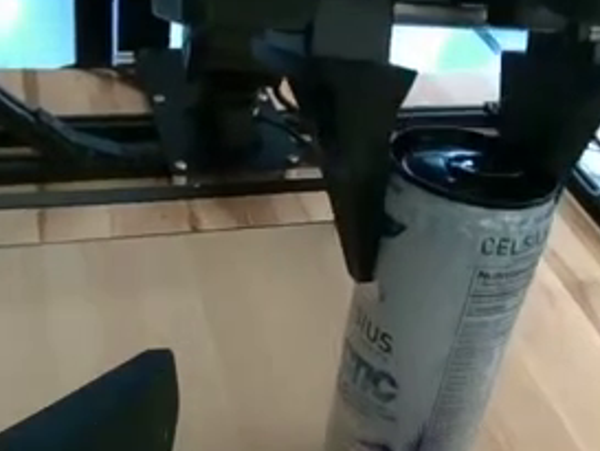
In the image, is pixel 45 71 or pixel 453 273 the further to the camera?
pixel 45 71

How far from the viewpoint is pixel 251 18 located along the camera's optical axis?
6.64 inches

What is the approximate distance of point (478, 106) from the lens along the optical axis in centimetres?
84.9

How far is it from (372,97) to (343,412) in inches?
4.74

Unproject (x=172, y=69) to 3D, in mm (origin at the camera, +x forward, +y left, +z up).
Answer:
(752, 129, 160)

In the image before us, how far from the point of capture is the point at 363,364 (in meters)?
0.239

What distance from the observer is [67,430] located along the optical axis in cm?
7.8

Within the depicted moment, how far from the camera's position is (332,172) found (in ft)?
0.710

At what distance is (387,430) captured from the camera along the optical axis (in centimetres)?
24.2

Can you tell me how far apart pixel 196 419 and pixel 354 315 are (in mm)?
115

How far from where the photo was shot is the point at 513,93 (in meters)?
0.246

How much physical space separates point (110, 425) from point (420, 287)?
14.3 centimetres

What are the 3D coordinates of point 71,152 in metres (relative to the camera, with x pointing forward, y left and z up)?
(0.622, 0.192, 0.061)

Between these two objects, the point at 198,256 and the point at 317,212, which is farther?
the point at 317,212

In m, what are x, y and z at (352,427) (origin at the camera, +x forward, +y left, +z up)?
(0.253, -0.019, -0.073)

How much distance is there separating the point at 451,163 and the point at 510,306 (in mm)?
49

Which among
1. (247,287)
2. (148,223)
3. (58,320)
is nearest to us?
(58,320)

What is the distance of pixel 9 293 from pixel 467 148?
0.237 metres

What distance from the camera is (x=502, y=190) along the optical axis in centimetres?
20.7

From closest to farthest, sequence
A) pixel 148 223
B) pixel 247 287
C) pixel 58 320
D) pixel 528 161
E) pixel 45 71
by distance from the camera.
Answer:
pixel 528 161, pixel 58 320, pixel 247 287, pixel 148 223, pixel 45 71

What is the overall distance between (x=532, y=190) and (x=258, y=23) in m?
0.097

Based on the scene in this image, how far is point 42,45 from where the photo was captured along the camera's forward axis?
91.70 inches

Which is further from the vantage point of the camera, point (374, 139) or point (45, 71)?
point (45, 71)
